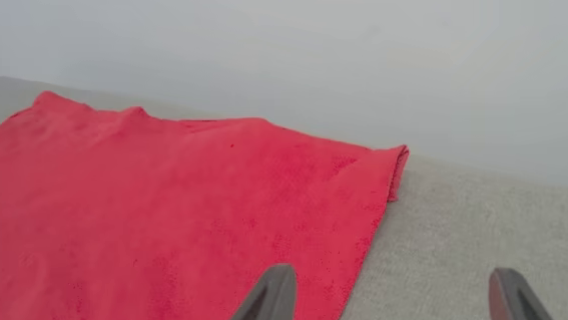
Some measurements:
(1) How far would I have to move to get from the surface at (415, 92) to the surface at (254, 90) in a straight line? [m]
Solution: 0.205 meters
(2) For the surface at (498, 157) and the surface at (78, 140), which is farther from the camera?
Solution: the surface at (498, 157)
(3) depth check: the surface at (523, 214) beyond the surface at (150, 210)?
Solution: no
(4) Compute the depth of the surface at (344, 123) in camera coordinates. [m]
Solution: 0.602 meters
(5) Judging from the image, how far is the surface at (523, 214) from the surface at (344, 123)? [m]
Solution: 0.341 meters
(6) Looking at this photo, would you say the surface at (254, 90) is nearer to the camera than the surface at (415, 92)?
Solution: no
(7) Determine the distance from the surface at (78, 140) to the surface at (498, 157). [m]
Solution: 0.410 meters
